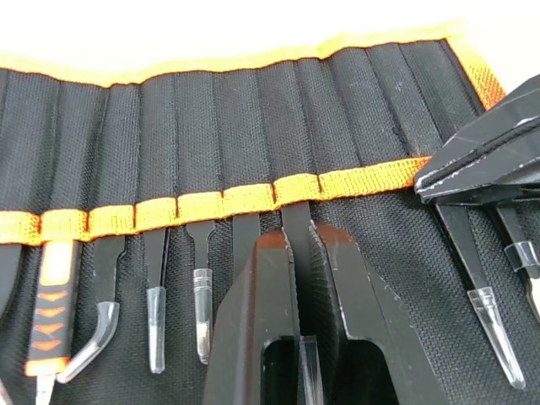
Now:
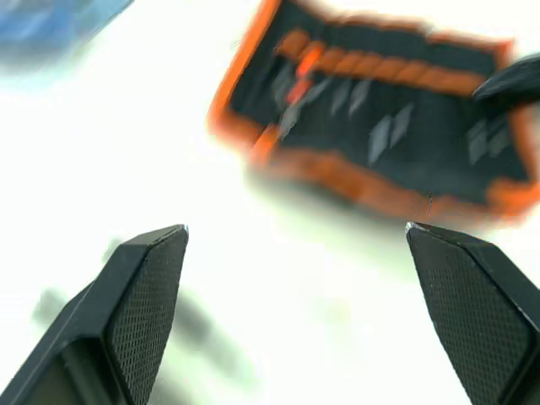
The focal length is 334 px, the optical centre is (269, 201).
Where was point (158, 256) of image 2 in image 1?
on the gripper
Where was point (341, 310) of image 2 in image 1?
out of view
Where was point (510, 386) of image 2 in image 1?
on the gripper
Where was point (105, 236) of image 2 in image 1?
out of view
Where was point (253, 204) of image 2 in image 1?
out of view
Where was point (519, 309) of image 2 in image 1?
on the gripper
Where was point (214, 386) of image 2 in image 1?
out of view
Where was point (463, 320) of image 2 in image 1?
on the gripper
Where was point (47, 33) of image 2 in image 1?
out of view
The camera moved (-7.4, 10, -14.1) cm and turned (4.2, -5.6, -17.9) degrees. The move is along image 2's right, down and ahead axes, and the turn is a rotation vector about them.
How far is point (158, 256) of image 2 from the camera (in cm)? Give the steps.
In image 1: it moves with the camera, so can't triangulate
Estimated depth ≈ 7.7 cm
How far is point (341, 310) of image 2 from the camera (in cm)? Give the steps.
In image 1: out of view, so can't triangulate
Estimated depth ≈ 17.4 cm
